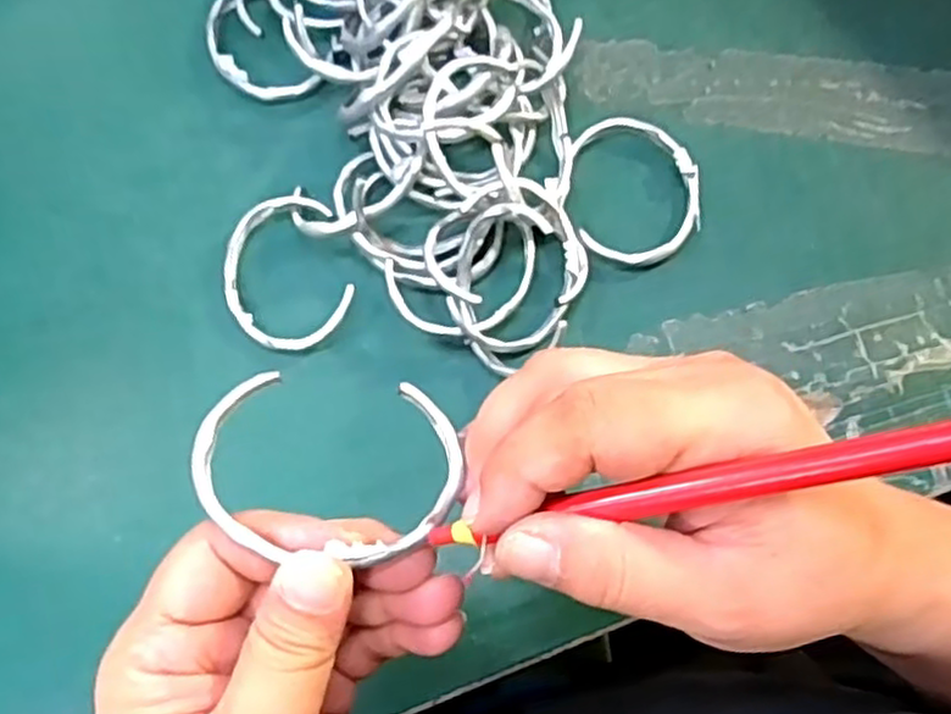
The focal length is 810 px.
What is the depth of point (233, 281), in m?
0.33
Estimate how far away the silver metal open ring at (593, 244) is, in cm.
34.8
